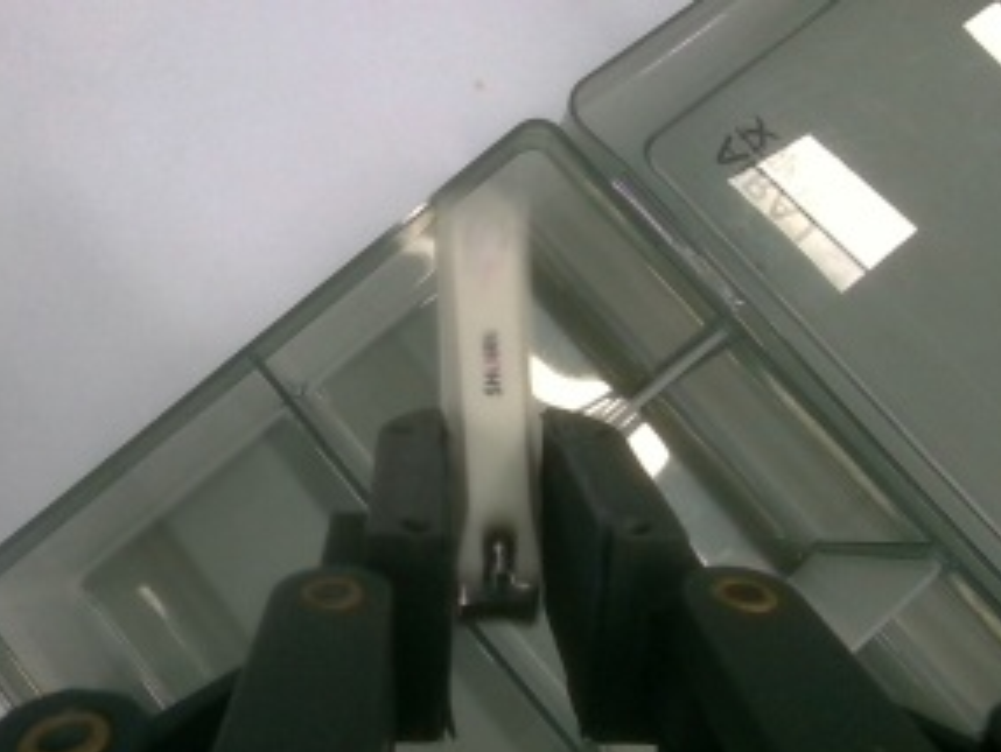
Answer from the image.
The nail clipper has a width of 10 millimetres.
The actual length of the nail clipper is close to 48 millimetres.
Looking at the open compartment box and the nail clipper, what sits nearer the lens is the nail clipper.
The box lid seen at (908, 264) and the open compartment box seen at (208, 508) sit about 159 millimetres from each other.
